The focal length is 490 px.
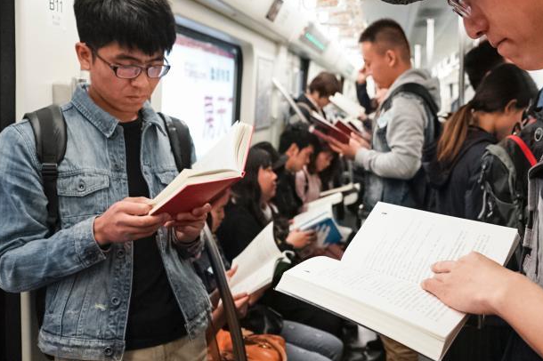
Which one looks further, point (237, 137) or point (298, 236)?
point (298, 236)

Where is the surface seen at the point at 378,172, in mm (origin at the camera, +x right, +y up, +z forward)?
(623, 44, 2772)

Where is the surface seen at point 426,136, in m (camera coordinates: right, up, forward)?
(0.91, 0.26, 2.76)

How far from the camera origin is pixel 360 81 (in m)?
5.83

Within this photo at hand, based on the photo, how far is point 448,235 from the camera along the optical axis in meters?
1.02

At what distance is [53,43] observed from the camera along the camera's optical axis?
1.84m

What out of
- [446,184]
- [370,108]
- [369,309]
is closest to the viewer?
[369,309]

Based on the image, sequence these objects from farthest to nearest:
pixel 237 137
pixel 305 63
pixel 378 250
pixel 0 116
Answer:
pixel 305 63 → pixel 0 116 → pixel 237 137 → pixel 378 250

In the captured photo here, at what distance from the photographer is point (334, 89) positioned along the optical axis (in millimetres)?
5695

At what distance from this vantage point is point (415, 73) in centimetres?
280

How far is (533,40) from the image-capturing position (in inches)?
30.2

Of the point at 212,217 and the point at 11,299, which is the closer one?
the point at 11,299

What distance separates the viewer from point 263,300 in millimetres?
3031

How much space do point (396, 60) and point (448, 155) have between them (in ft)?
2.74

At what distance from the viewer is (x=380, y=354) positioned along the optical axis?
11.6 feet

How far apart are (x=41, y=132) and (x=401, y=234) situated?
1.02 metres

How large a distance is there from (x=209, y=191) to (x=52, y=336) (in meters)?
0.63

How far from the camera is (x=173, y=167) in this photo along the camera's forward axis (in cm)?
167

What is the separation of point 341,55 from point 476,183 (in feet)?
26.0

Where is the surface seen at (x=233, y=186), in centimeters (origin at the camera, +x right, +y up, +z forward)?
(-23, -4, 309)

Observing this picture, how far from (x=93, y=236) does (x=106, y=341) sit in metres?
0.32

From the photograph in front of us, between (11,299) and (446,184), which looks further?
(446,184)

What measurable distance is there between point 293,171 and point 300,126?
2.68 feet
